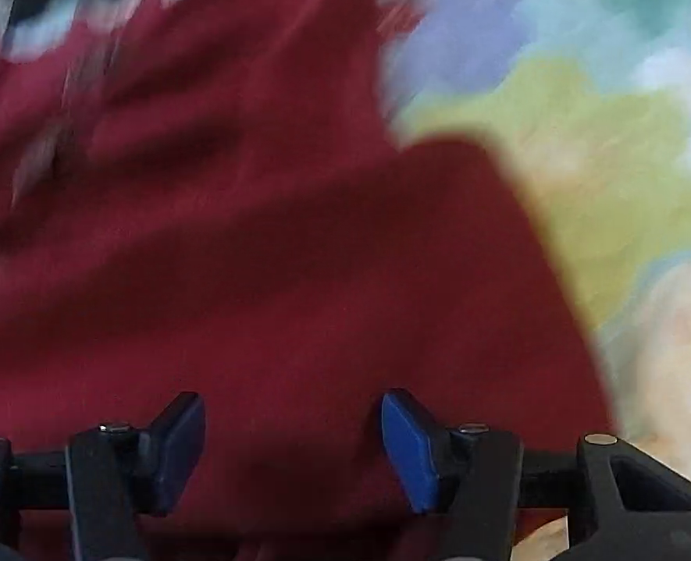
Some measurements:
The scene depth at point 610,18 is 252 mm.
The depth of point 548,146 is 217 mm.
Measured point to point, point 353,105 and point 389,28 are 80 mm apart.
